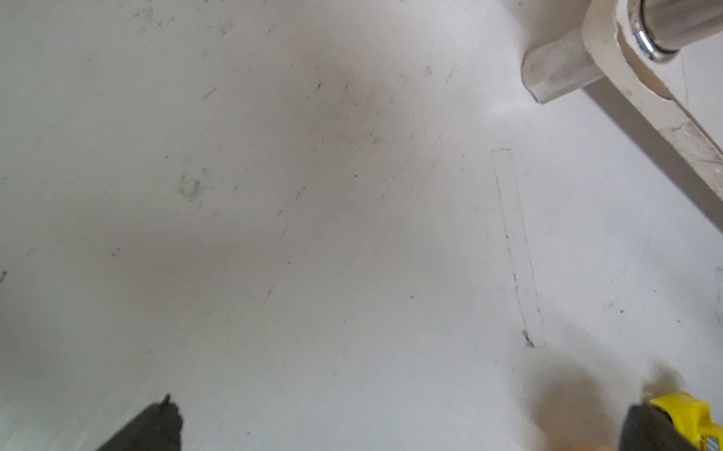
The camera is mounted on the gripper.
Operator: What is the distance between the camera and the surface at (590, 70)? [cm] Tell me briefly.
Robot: Maybe 18.1 centimetres.
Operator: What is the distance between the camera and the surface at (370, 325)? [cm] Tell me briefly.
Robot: Maybe 17.9 centimetres.
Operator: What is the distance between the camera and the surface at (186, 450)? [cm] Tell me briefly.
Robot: Maybe 15.4 centimetres.
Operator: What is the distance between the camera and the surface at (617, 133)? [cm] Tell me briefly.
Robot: Maybe 24.0 centimetres.
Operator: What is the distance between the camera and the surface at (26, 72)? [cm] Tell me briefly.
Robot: Maybe 14.1 centimetres.
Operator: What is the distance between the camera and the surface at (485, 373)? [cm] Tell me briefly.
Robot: Maybe 19.8 centimetres.
